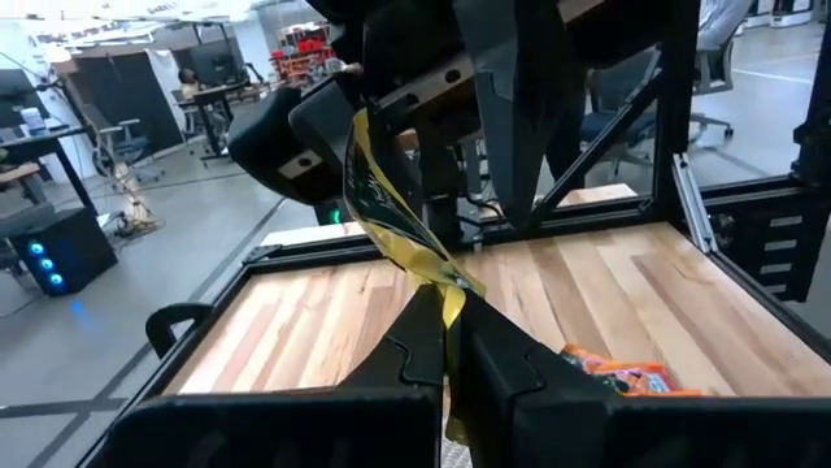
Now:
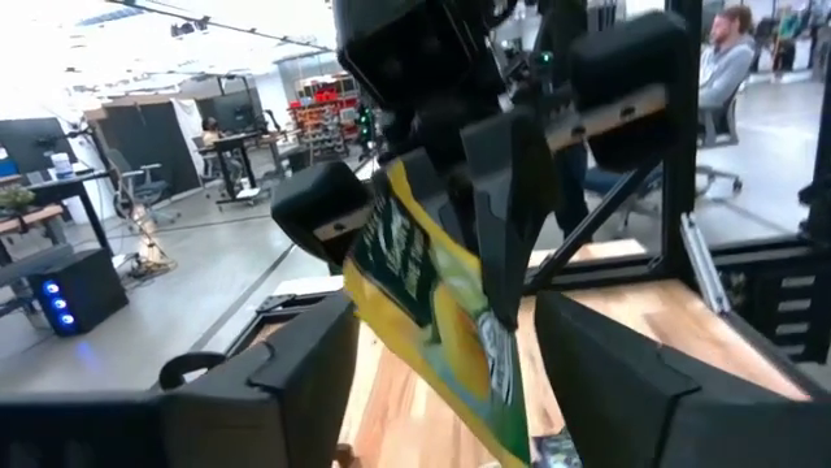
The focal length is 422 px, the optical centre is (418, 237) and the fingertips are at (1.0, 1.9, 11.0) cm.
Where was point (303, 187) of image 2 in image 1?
[256, 120]
